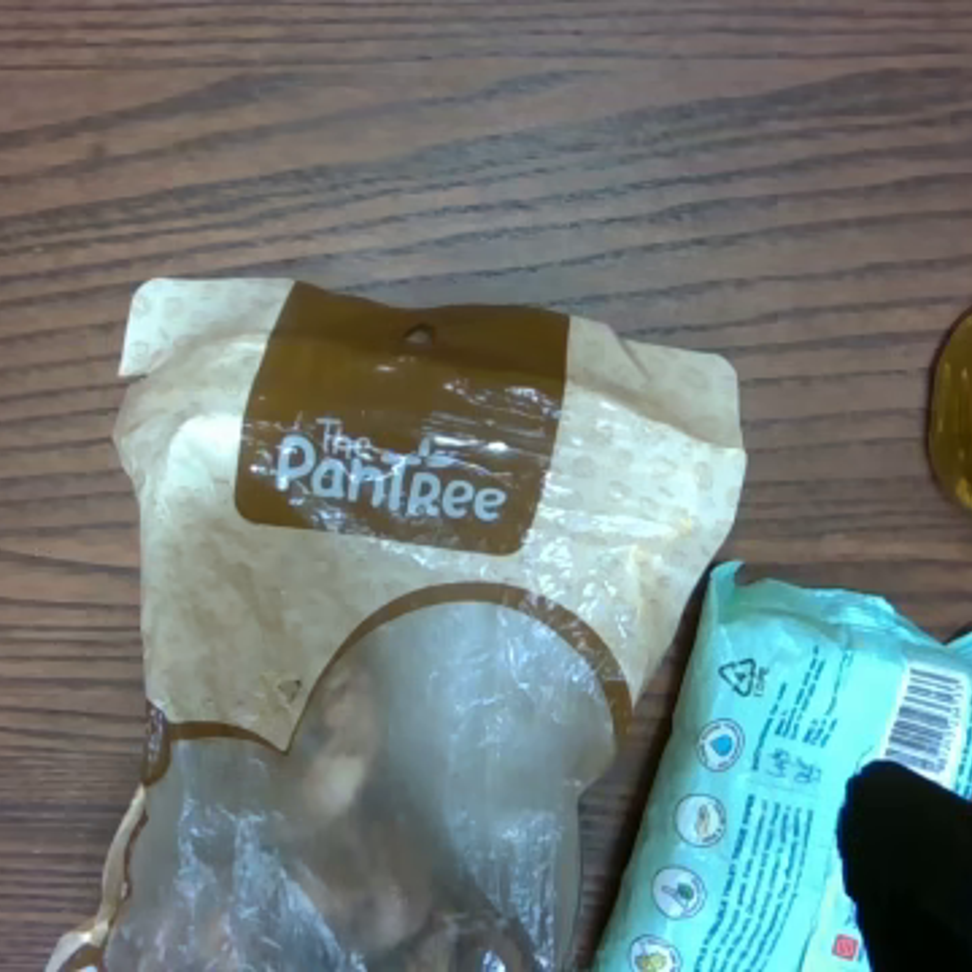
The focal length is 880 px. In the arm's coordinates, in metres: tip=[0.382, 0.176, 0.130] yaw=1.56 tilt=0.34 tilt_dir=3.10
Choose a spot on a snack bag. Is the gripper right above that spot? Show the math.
Snack bag: pixel (441, 481)
Going straight down, the gripper lands at: (420, 588)
Offset right in the picture ≈ 0.005 m
Offset up in the picture ≈ 0.026 m
Picture right, in the arm's axes = (cos(yaw), sin(yaw)) = (cos(1.56), sin(1.56)) = (0.011, 1.000)
Picture up, in the arm's axes = (-sin(yaw), cos(yaw)) = (-1.000, 0.011)
Move = offset right × picture right + offset up × picture up = 0.005 × (0.011, 1.000) + 0.026 × (-1.000, 0.011) = (-0.026, 0.005) m
Goal = tip + move = (0.382, 0.176) + (-0.026, 0.005) = (0.356, 0.181) m
Distance to move = √((-0.026)² + 0.005²) = 0.026 m
Lined up (within 0.02 m)? 0.026 ≥ 0.02, so no
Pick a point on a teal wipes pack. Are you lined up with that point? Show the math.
Teal wipes pack: pixel (824, 689)
Going straight down, the gripper lands at: (420, 588)
Offset right in the picture ≈ 0.098 m
Offset up in the picture ≈ -0.025 m
Picture right, in the arm's axes = (cos(yaw), sin(yaw)) = (cos(1.56), sin(1.56)) = (0.011, 1.000)
Picture up, in the arm's axes = (-sin(yaw), cos(yaw)) = (-1.000, 0.011)
Move = offset right × picture right + offset up × picture up = 0.098 × (0.011, 1.000) + (-0.025) × (-1.000, 0.011) = (0.026, 0.098) m
Goal = tip + move = (0.382, 0.176) + (0.026, 0.098) = (0.408, 0.274) m
Distance to move = √(0.026² + 0.098²) = 0.101 m
Lined up (within 0.02 m)? 0.101 ≥ 0.02, so no
